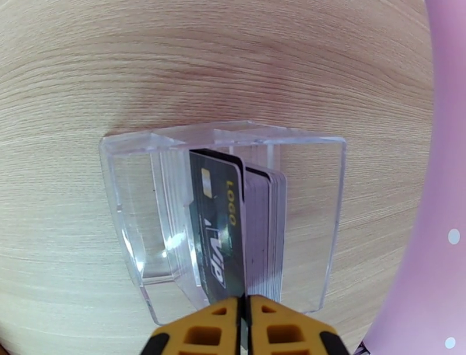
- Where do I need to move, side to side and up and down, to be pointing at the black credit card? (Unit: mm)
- The end effector points straight at the black credit card after shifting 13 millimetres to the left and 31 millimetres up.
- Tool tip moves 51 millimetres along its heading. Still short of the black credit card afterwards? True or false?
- false
